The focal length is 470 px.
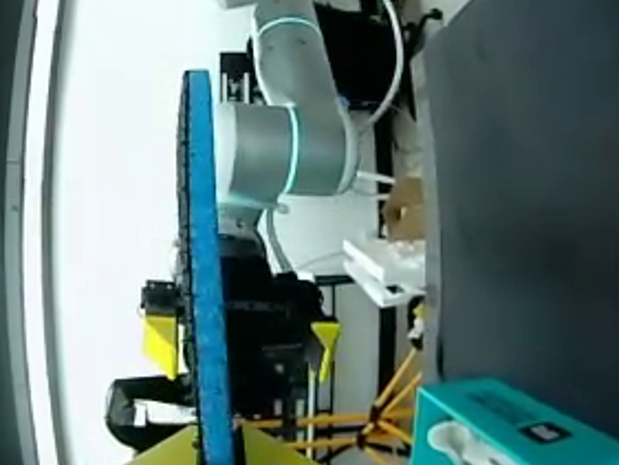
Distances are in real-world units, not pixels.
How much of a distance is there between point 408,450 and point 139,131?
2861mm

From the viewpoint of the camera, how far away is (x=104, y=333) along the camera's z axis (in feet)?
9.798

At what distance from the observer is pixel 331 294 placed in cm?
326.9

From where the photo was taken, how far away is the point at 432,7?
8.106ft

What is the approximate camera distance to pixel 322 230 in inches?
128.61

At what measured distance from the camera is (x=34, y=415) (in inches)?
98.68

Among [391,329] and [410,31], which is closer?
[410,31]

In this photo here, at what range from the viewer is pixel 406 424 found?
8.204ft

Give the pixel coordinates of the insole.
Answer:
(201, 349)

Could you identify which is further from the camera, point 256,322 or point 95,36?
point 95,36

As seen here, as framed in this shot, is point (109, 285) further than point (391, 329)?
No

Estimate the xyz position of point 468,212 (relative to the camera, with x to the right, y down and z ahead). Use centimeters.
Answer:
(29.8, -3.8, 83.6)

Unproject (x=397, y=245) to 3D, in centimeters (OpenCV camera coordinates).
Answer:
(56.8, 8.1, 295.3)

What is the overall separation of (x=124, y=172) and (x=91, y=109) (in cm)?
55.8

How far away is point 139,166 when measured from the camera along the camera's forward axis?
305.7 cm

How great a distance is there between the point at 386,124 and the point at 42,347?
2891mm

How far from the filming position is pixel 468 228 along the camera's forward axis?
836 mm

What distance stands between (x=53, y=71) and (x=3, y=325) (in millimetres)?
1859
